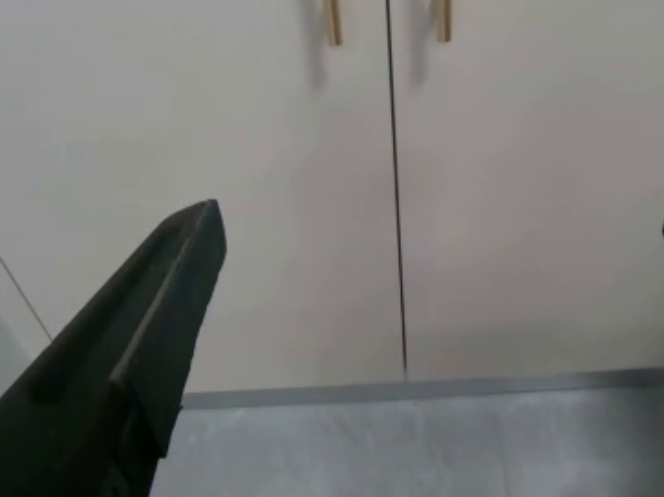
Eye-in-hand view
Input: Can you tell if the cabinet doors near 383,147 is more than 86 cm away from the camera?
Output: No
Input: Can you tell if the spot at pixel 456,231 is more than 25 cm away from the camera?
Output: Yes
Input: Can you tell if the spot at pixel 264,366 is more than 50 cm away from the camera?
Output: Yes
